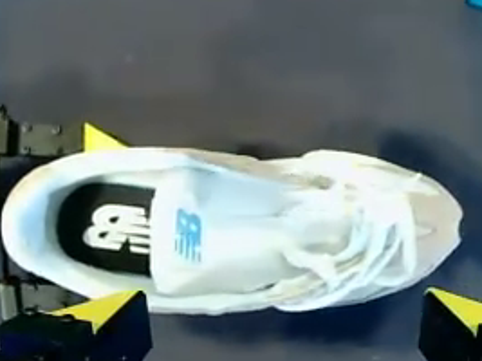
To widen the gap between the black insole and the shoe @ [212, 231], which way in the picture should the black insole be slid, left or right?
left

A cursor meant for the shoe was placed on the black insole by mistake. Which direction, as seen in this photo, corrects it: left or right?
right

